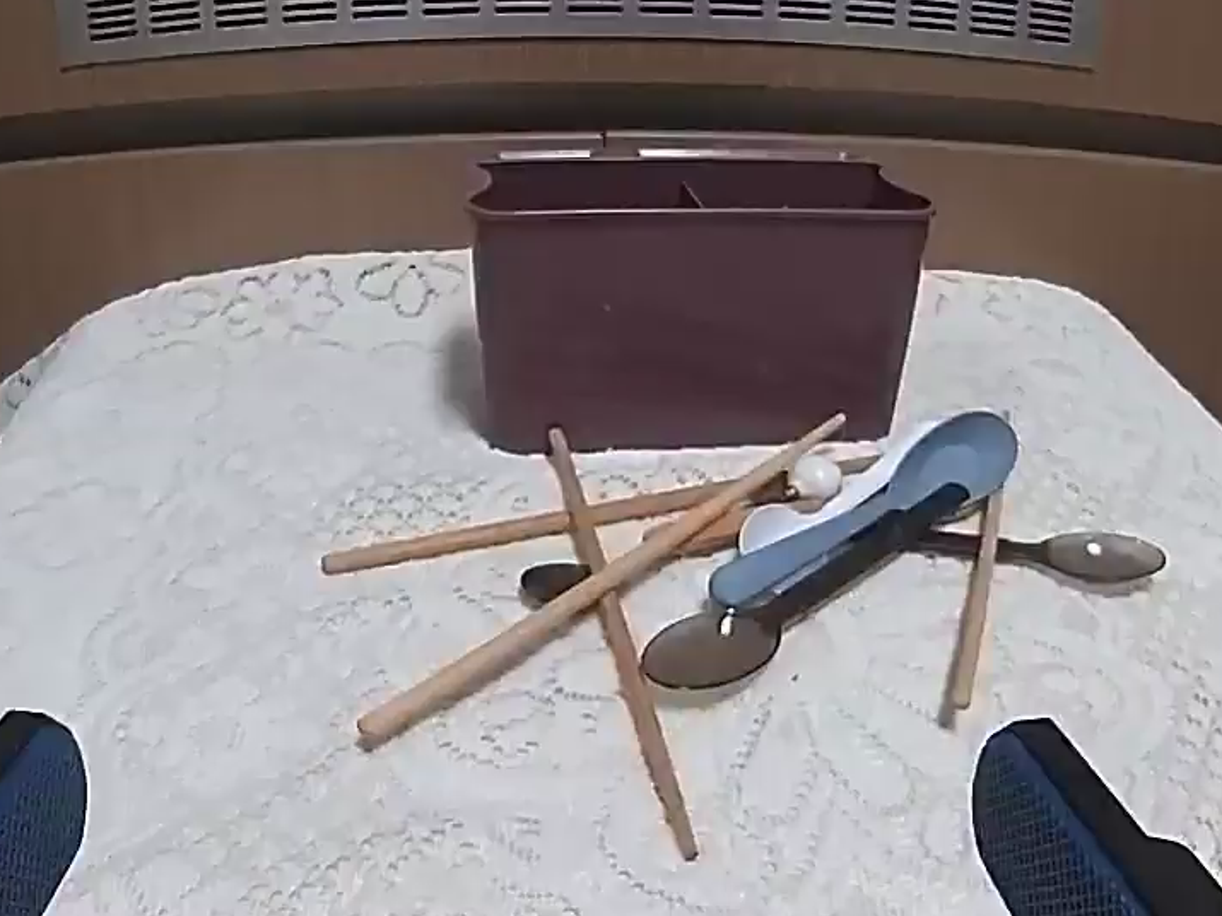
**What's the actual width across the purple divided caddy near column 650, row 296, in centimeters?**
Roughly 18.1cm.

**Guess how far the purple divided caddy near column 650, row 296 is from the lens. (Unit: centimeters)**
I'd say 40.8cm.

